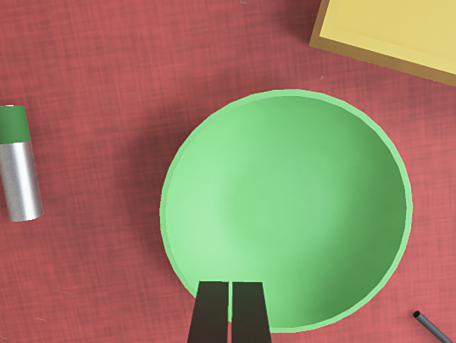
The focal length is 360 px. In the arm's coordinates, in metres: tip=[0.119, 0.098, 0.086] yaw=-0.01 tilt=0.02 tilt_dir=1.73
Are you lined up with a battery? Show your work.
Battery: at (16, 162)
Going straight down, the gripper lands at: (232, 211)
Offset right in the image ≈ -0.121 m
Offset up in the image ≈ 0.030 m
Image right, in the arm's axes = (cos(yaw), sin(yaw)) = (cos(-0.01), sin(-0.01)) = (1.000, -0.010)
Image up, in the arm's axes = (-sin(yaw), cos(yaw)) = (0.010, 1.000)
Move = offset right * image right + offset up * image up = -0.121 * (1.000, -0.010) + 0.030 * (0.010, 1.000) = (-0.121, 0.031) m
Goal = tip + move = (0.119, 0.098) + (-0.121, 0.031) = (-0.002, 0.129) m
Distance to move = sqrt((-0.121)^2 + 0.031^2) = 0.125 m
Lined up (within 0.02 m)? 0.125 >= 0.02, so no
